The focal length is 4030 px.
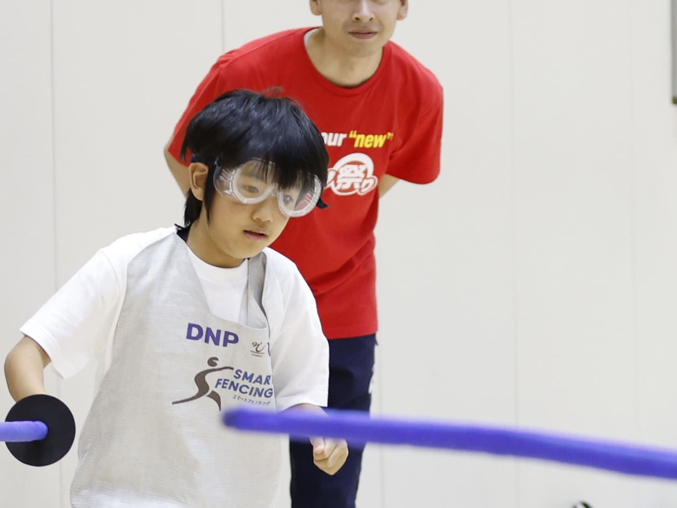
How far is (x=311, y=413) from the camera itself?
13.0 ft

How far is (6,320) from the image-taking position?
933cm

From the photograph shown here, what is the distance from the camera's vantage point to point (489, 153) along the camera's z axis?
11.9 meters

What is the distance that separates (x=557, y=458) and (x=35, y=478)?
5.86 m

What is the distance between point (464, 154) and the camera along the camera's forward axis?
11.7 meters

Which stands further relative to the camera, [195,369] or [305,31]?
[305,31]

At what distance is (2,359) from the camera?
9.33m

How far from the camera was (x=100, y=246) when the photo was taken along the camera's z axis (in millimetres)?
9758

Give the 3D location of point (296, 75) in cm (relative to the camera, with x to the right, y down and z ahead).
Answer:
(-9, -38, 860)

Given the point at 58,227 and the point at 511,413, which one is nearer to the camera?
the point at 58,227

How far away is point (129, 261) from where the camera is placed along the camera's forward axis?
640 centimetres

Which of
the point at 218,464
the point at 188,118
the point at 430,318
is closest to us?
the point at 218,464

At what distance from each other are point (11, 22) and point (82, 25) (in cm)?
33

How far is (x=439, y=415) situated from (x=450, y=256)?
18.6 inches

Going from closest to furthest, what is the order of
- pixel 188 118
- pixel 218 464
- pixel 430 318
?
pixel 218 464 → pixel 188 118 → pixel 430 318

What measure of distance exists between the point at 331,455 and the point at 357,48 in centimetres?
241

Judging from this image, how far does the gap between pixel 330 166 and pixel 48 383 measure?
1.13 meters

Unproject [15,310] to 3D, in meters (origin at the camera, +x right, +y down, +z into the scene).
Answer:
(-0.75, 0.13, 9.36)

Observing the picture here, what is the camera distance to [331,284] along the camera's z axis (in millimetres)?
8865

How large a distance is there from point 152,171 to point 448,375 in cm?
181

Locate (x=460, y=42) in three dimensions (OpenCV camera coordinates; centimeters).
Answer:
(35, -61, 1170)

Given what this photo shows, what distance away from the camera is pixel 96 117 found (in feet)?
32.0

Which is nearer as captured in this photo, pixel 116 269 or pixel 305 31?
pixel 116 269
